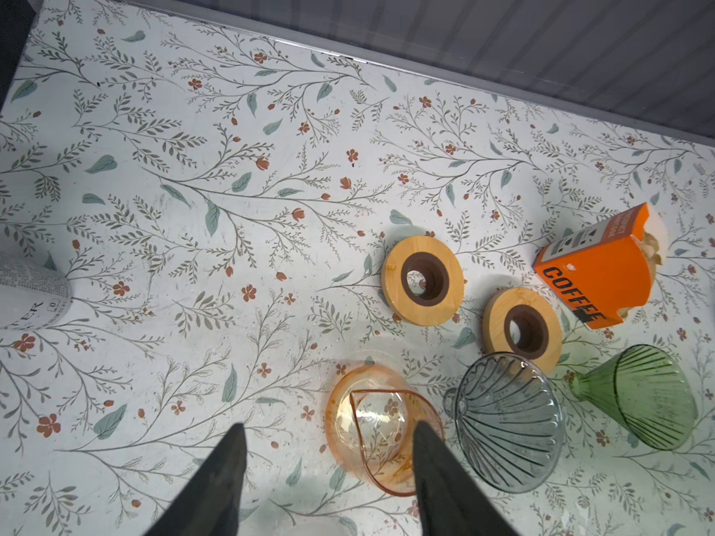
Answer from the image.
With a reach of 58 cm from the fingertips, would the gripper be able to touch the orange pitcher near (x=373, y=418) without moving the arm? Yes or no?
Yes.
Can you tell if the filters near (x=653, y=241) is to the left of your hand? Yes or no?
No.
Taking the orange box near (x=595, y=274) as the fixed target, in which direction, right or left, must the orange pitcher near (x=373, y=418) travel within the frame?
right
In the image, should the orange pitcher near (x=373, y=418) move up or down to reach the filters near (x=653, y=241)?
up
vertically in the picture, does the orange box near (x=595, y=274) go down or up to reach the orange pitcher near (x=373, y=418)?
down
